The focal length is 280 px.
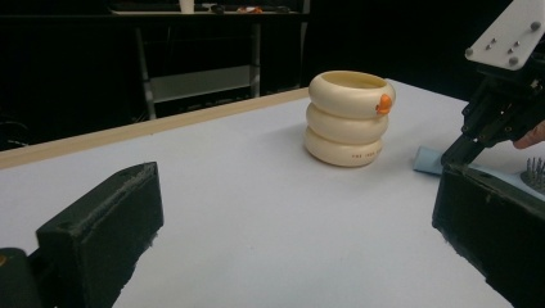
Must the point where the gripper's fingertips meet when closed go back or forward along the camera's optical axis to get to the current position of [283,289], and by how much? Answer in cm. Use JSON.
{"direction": "forward", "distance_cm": 9.1}

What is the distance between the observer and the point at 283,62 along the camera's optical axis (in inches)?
94.75

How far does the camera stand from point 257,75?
1.909 m

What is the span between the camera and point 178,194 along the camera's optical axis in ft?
0.955

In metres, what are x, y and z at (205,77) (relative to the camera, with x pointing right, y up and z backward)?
(-0.429, 0.486, -1.765)

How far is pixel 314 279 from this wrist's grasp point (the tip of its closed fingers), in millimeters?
135

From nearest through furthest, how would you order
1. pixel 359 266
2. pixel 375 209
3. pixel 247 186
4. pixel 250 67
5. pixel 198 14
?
pixel 359 266
pixel 375 209
pixel 247 186
pixel 198 14
pixel 250 67

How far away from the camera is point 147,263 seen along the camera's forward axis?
21.7 centimetres

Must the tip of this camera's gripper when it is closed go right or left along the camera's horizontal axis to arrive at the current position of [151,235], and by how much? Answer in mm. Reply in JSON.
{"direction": "left", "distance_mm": 45}

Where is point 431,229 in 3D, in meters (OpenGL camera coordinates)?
(0.152, -0.072, -0.266)

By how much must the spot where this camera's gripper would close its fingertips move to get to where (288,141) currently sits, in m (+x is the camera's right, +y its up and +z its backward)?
(0.013, 0.025, -0.290)

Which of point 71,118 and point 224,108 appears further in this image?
point 71,118

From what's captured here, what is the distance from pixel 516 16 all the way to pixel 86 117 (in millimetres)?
1556

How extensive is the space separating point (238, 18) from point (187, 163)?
1.003 meters

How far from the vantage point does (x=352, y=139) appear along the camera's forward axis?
323 millimetres

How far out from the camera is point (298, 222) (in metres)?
0.264

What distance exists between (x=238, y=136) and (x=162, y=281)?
23.9 cm

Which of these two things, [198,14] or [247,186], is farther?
[198,14]

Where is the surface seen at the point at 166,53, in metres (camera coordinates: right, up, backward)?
(-0.628, 0.598, -1.643)

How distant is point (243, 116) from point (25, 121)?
53.10 inches

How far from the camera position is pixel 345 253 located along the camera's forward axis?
0.236 metres

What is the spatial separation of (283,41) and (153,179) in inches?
95.22

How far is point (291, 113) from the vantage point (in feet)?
1.621

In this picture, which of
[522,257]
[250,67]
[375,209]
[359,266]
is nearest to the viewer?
[522,257]

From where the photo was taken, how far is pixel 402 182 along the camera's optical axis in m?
0.329

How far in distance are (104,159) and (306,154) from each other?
25.4cm

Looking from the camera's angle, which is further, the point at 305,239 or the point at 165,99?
the point at 165,99
